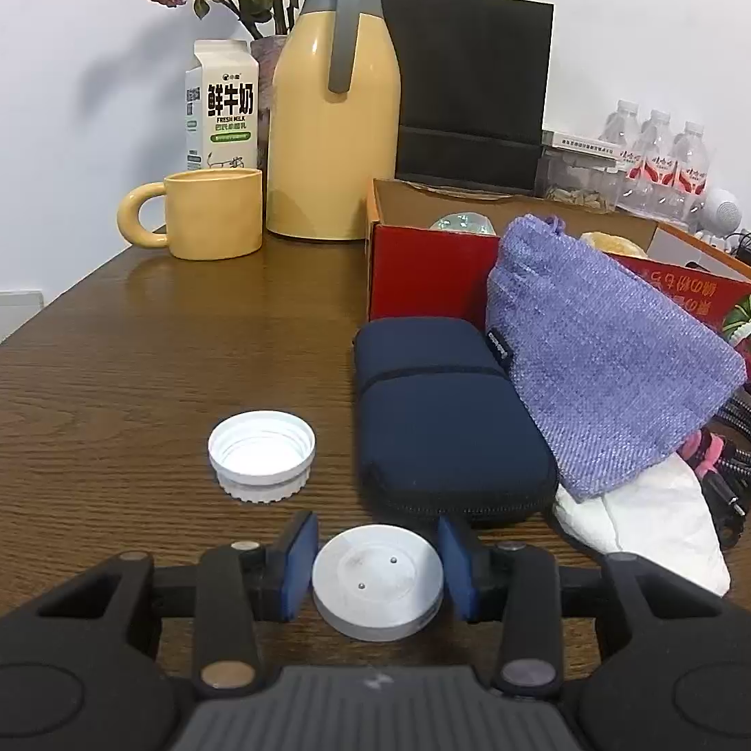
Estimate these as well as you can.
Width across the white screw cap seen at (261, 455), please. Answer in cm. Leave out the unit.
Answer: 3.9
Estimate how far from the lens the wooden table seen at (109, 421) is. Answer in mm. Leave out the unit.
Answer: 222
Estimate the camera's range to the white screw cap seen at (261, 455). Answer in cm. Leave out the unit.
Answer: 18.6
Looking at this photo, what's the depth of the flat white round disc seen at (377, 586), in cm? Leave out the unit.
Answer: 14.0
